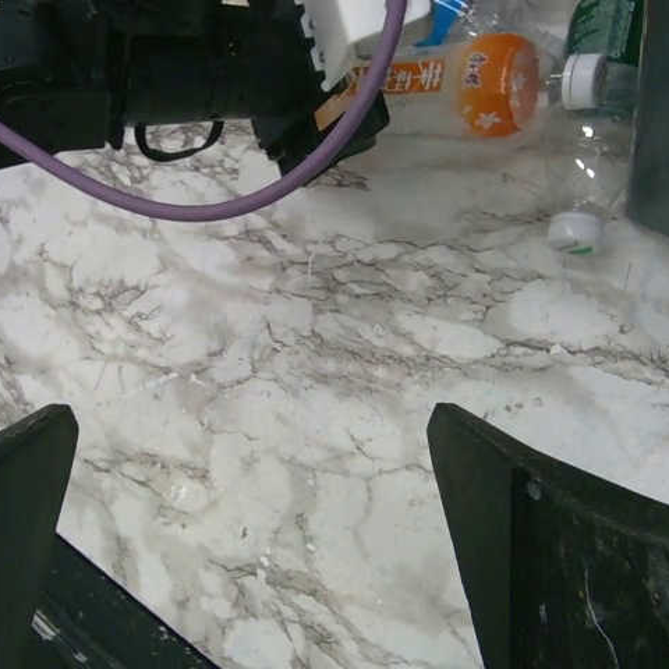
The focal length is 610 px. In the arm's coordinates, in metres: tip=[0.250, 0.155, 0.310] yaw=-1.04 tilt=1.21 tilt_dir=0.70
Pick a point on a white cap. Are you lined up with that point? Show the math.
White cap: pixel (577, 229)
Spot straight below the gripper: (440, 482)
Error right in the picture ≈ 0.104 m
Error up in the picture ≈ 0.148 m
Picture right, in the arm's axes = (cos(yaw), sin(yaw)) = (cos(-1.04), sin(-1.04)) = (0.506, -0.862)
Picture up, in the arm's axes = (-sin(yaw), cos(yaw)) = (0.862, 0.506)
Move = error right × picture right + error up × picture up = 0.104 × (0.506, -0.862) + 0.148 × (0.862, 0.506) = (0.180, -0.015) m
Goal = tip + move = (0.250, 0.155) + (0.180, -0.015) = (0.430, 0.140) m
Distance to move = √(0.180² + (-0.015)²) = 0.181 m
Lined up (within 0.02 m)? 0.181 ≥ 0.02, so no
